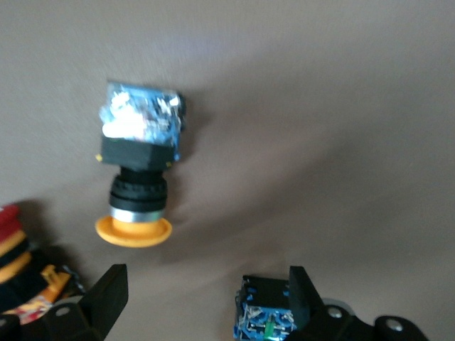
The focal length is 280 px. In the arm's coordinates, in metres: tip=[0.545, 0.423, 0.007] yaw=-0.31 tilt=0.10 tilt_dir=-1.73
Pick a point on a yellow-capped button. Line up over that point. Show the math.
Yellow-capped button: at (138, 178)
Where the gripper would land: (211, 264)
Error right in the image ≈ -0.033 m
Error up in the image ≈ 0.062 m
Image right, in the arm's axes = (cos(yaw), sin(yaw)) = (cos(-0.31), sin(-0.31)) = (0.952, -0.305)
Image up, in the arm's axes = (-sin(yaw), cos(yaw)) = (0.305, 0.952)
Move = error right × image right + error up × image up = -0.033 × (0.952, -0.305) + 0.062 × (0.305, 0.952) = (-0.013, 0.069) m
Goal = tip + move = (0.545, 0.423) + (-0.013, 0.069) = (0.532, 0.492) m
Length of the move = √((-0.013)² + 0.069²) = 0.070 m
Lined up already (within 0.02 m)? 0.070 ≥ 0.02, so no
